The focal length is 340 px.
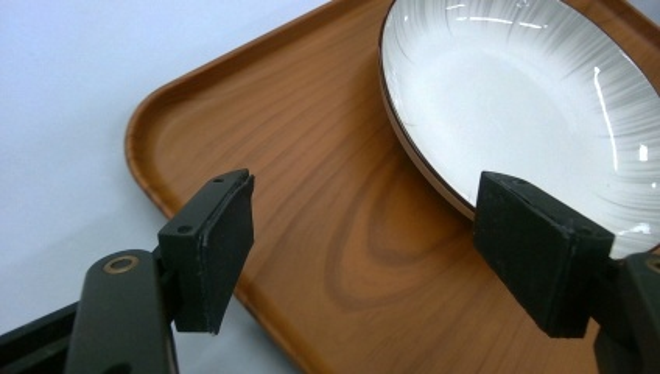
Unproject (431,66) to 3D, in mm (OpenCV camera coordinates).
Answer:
(61, -71, 199)

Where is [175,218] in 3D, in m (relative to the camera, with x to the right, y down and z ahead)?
(-0.034, 0.007, 0.074)

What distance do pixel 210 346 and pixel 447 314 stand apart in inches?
3.88

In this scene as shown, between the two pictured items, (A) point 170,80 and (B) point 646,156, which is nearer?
(A) point 170,80

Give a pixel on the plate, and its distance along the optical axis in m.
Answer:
(530,100), 0.212 m

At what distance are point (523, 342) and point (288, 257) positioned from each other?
0.371 ft

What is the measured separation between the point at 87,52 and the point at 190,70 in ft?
0.154

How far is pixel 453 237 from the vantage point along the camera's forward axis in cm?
16.3

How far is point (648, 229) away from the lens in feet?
0.567

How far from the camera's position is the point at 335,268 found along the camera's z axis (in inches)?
5.62

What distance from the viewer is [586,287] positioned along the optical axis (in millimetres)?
70

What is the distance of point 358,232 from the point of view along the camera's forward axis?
15.2cm

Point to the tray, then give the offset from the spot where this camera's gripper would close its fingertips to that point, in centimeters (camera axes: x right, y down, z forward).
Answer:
(312, 217), offset (-1.8, 0.7, 3.7)

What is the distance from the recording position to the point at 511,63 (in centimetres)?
22.0

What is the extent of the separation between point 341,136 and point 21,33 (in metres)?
0.157

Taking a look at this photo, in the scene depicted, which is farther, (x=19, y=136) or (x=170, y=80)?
(x=170, y=80)

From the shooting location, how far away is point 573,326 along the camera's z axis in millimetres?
73

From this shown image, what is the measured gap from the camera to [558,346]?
0.154 meters

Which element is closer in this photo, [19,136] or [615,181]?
[19,136]
